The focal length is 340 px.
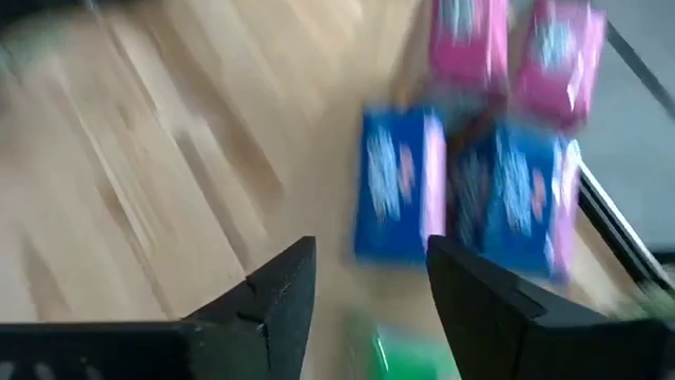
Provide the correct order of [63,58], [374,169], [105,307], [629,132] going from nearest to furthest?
1. [374,169]
2. [105,307]
3. [63,58]
4. [629,132]

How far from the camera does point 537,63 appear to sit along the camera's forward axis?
0.17 meters

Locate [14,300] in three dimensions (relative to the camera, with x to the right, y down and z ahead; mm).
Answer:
(-363, 121, 372)

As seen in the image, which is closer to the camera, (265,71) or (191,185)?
(191,185)

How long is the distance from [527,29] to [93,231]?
1.523 ft

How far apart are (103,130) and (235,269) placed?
242 millimetres

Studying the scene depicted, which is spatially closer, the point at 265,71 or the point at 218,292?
the point at 218,292

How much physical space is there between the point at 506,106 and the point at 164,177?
0.39 m

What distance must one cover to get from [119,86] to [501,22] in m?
0.46

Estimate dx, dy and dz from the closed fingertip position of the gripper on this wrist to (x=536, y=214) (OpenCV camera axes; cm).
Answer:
(7.5, -0.8, 4.3)

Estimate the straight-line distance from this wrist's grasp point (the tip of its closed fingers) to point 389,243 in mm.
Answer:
47

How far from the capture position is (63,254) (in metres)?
0.39

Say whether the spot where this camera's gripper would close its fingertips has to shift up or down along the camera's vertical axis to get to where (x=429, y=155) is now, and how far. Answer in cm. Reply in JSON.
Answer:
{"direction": "up", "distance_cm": 3.5}

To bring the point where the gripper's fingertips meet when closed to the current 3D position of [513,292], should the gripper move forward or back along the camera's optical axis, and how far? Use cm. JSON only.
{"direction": "back", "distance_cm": 4.1}

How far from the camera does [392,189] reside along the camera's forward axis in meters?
0.16

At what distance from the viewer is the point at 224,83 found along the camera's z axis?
0.45 meters

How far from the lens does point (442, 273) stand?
3.66 inches

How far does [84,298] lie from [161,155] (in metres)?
0.18

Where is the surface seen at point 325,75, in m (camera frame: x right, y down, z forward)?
(-0.026, -0.155, 0.461)

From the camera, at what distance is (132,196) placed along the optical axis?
16.00 inches

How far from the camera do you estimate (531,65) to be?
167mm

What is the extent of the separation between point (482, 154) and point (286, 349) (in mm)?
140

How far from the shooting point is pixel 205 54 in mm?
454

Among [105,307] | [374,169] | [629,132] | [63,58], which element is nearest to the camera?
[374,169]

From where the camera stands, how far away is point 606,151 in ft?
4.73

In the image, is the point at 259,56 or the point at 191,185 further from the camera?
the point at 259,56

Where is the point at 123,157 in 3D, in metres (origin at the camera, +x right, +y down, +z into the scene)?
(-0.271, -0.040, 0.416)
